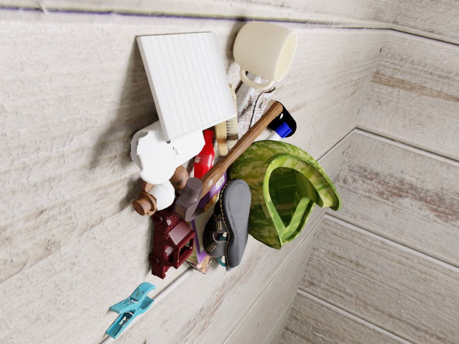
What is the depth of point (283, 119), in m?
1.149
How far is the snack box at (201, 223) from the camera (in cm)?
97.1
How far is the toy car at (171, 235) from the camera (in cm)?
87.3
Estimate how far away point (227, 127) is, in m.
0.866
